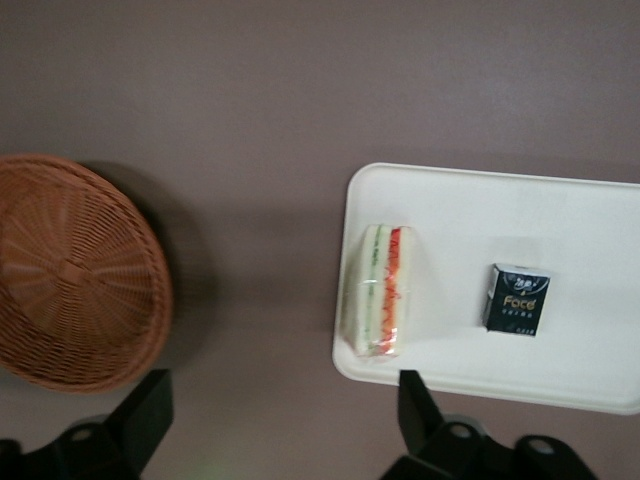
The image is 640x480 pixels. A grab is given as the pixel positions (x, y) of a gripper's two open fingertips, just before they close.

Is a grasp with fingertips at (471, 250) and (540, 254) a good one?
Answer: No

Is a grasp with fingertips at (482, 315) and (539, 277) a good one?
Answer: No

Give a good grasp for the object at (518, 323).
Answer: [[469, 306], [546, 313]]

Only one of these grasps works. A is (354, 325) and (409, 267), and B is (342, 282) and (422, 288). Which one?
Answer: B

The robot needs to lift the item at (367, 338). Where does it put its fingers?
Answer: [[339, 292], [423, 301]]

